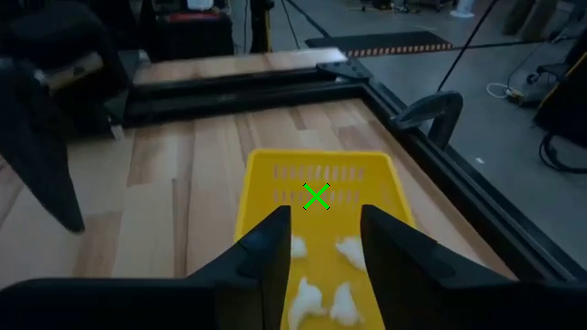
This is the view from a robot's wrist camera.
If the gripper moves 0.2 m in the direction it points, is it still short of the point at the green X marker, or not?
nope
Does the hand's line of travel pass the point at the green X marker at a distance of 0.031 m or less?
nope
